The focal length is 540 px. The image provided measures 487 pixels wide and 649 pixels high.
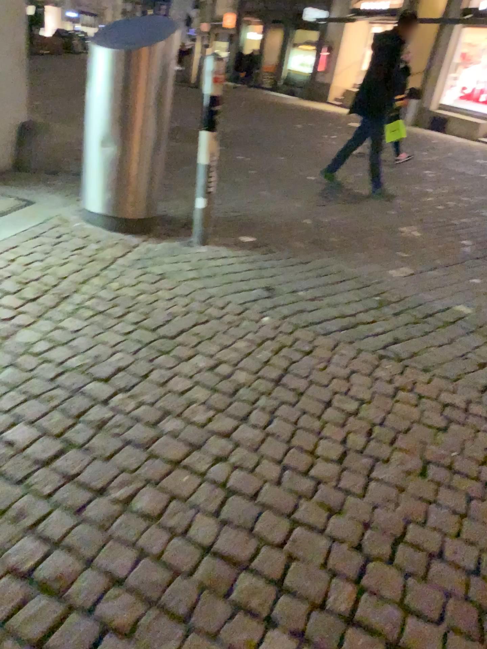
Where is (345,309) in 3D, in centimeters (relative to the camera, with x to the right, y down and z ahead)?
(58, -5, 309)

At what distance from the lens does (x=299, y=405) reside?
2.17 metres

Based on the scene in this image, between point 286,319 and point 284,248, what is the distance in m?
1.19

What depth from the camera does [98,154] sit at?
10.8 feet

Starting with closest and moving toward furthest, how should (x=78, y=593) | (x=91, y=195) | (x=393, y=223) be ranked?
(x=78, y=593), (x=91, y=195), (x=393, y=223)

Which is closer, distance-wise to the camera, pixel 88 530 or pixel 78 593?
pixel 78 593

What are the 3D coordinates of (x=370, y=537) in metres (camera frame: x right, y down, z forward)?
(0.38, 0.66, 1.61)

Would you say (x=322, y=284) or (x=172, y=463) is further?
(x=322, y=284)

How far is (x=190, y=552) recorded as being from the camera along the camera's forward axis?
1.47 metres

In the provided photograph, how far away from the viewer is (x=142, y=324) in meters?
2.53

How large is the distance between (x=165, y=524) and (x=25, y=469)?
1.54ft

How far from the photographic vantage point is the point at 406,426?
2.15 m

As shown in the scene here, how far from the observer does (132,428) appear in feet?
6.17

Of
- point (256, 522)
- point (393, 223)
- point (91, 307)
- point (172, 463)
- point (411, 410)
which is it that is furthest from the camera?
point (393, 223)

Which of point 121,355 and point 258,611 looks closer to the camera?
point 258,611

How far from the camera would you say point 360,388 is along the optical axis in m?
2.36

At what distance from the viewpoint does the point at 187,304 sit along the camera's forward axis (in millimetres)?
2801

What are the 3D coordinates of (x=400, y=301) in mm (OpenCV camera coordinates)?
(975, -97, 3330)

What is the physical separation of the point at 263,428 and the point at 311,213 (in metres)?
3.23

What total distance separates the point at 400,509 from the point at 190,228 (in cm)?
254

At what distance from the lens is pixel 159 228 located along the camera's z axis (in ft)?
12.4

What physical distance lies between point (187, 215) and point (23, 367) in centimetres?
231

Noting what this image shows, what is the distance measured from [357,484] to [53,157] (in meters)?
3.84
